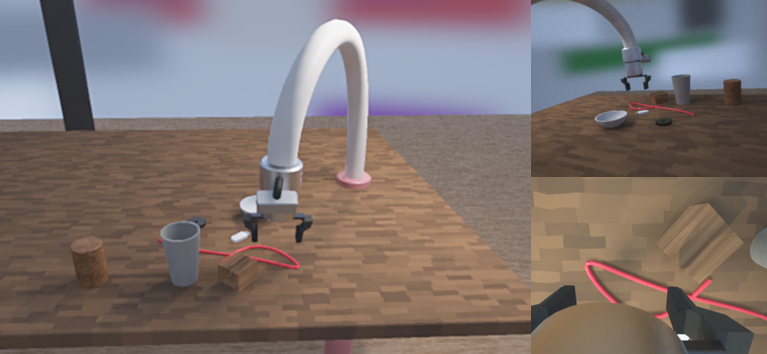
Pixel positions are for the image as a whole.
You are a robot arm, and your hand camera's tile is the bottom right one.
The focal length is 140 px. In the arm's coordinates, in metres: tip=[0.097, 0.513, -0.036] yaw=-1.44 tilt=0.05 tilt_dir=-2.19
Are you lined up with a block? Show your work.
Block: at (699, 241)
Where the gripper would land: (624, 269)
Gap right in the picture: about 0.067 m
Gap up in the picture: about 0.039 m
Picture right, in the arm's axes = (cos(yaw), sin(yaw)) = (cos(-1.44), sin(-1.44)) = (0.130, -0.991)
Picture up, in the arm's axes = (-sin(yaw), cos(yaw)) = (0.991, 0.130)
Move = gap right * picture right + gap up * picture up = 0.067 * (0.130, -0.991) + 0.039 * (0.991, 0.130) = (0.047, -0.061) m
Goal = tip + move = (0.097, 0.513) + (0.047, -0.061) = (0.144, 0.452) m
Length of the move = sqrt(0.047^2 + (-0.061)^2) = 0.077 m
Lined up (within 0.02 m)? 0.077 >= 0.02, so no
